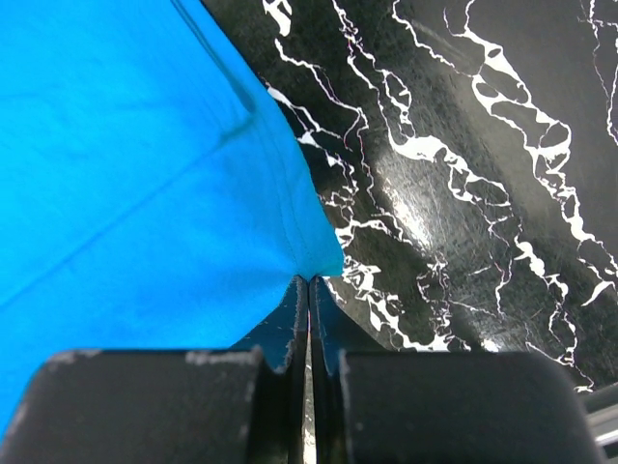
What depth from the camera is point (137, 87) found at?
0.229m

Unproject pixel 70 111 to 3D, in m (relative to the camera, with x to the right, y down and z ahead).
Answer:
(-0.154, -0.079, 0.237)

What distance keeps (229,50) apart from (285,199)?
3.66 inches

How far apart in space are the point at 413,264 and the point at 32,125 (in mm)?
267

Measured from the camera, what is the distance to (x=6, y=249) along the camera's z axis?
0.271 m

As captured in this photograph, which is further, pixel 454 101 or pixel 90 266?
pixel 90 266

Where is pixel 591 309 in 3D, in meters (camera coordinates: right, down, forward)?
(0.195, 0.051, 0.261)

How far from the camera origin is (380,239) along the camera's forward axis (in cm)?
25.7

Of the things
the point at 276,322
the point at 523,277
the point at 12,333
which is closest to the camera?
the point at 276,322

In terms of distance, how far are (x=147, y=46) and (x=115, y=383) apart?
239mm

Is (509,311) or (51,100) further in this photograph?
(509,311)

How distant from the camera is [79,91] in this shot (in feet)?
0.762

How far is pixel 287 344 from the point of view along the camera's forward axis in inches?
3.23

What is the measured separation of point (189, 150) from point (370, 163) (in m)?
0.115

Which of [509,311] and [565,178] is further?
[509,311]

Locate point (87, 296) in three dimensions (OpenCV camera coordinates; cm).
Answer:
(-16.6, 4.4, 27.5)

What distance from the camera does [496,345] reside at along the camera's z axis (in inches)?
10.93

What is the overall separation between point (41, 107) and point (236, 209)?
0.139m

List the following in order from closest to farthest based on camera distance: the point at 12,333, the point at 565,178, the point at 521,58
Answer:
the point at 521,58 < the point at 565,178 < the point at 12,333

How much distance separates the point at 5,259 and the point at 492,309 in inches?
13.97

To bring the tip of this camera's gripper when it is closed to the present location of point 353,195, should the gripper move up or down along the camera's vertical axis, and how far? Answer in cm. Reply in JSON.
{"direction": "up", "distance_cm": 4.6}

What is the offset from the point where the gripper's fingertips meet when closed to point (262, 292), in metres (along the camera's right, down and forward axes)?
(-0.032, 0.018, 0.102)

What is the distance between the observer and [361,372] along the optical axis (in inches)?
1.30

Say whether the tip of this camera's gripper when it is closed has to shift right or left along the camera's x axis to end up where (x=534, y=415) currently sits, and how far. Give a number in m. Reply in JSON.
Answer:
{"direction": "right", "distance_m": 0.020}

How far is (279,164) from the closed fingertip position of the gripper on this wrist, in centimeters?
10.8

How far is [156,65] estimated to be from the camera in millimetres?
224

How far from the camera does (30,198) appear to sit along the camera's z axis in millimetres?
259
